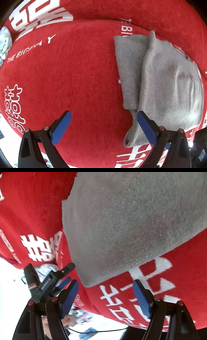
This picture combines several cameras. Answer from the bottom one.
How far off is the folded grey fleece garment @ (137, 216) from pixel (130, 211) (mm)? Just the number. 10
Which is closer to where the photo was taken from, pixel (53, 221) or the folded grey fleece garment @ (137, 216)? folded grey fleece garment @ (137, 216)
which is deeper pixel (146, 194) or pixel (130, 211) pixel (130, 211)
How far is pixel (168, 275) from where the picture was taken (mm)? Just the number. 80
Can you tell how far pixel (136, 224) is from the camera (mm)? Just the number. 90
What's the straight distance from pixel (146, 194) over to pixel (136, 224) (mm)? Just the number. 35
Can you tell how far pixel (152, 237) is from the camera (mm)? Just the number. 80
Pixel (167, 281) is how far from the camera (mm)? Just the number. 82
